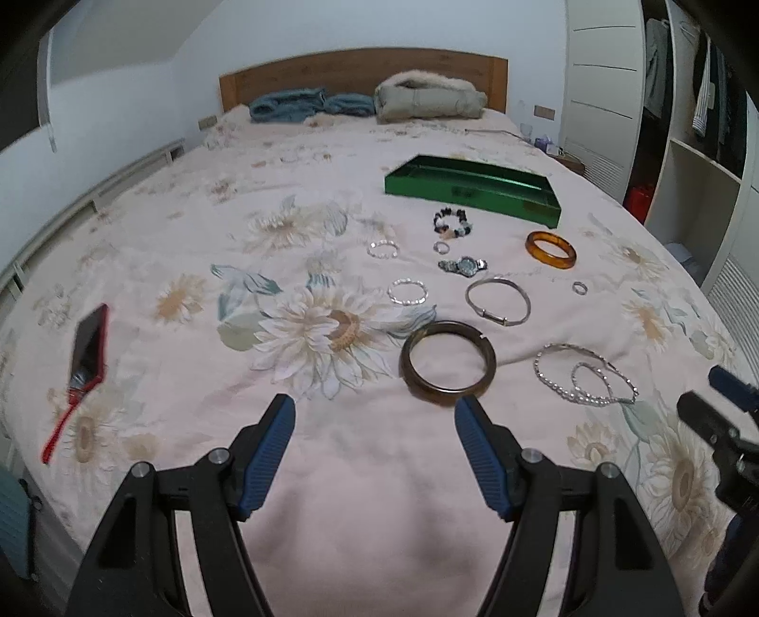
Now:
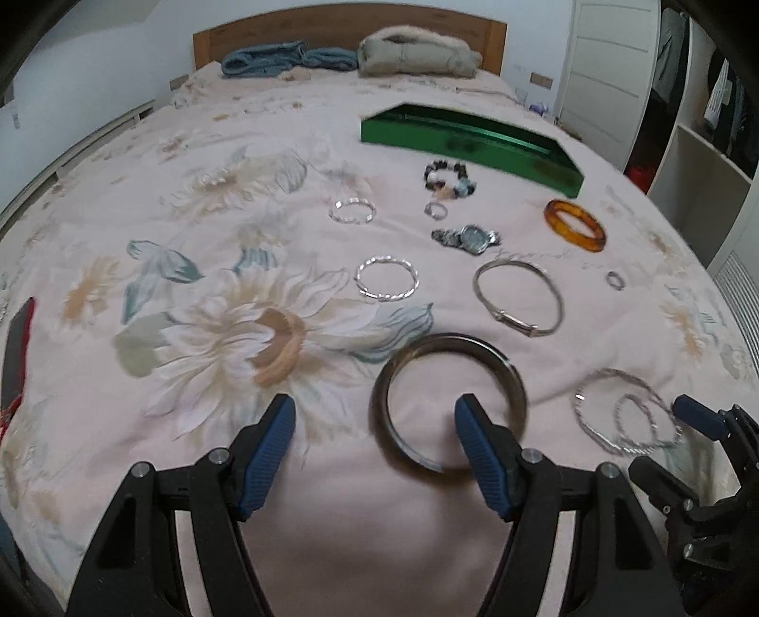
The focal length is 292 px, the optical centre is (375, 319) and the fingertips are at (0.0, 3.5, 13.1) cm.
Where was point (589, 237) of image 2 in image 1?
[561, 258]
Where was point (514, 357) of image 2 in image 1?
[489, 335]
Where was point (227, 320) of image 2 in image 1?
[308, 315]
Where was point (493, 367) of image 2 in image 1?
[475, 341]
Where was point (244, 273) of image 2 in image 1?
[314, 289]
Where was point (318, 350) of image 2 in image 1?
[368, 329]
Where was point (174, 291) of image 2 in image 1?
[259, 300]
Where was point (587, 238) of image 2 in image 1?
[559, 259]
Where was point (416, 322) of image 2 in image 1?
[426, 315]
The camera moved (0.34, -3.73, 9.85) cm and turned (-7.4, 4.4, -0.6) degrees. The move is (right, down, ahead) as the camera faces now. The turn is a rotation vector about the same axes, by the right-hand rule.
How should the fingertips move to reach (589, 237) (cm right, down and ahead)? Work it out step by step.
Match in image 1: (561, 258)
Lens distortion: too large to triangulate
Depth ≈ 22.2 cm
Right of the camera ≈ 21.0 cm
Down from the camera ≈ -8.1 cm
From the fingertips = (right, down, depth) - fingertips = (21.0, -8.1, 22.2) - (0.0, 3.5, 13.1) = (21.0, -11.6, 9.1) cm
Between the fingers? no
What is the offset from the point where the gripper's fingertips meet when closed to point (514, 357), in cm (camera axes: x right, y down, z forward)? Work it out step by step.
Match in image 1: (489, 335)
Lens distortion: small
With the camera's turn undone = (489, 335) rotated by (7.4, -4.4, 0.6) degrees = (464, 298)
Shift in y = 298 - 357 = -59 px
Pixels from centre = 298 - 319 = -21 px
Depth = (focal length · move down - pixels from centre · move ahead) / shift = (292 · (-3.73) - (-21) · 9.85) / (-59) = (-1089.16 - (-206.85)) / (-59) = -882.31 / (-59) = 15.0 cm
Right of the camera ≈ 7.8 cm
Down from the camera ≈ 2.1 cm
From the fingertips = (right, down, depth) - fingertips = (7.8, 2.1, 15.0) - (0.0, 3.5, 13.1) = (7.8, -1.4, 1.9) cm
Between the fingers? no
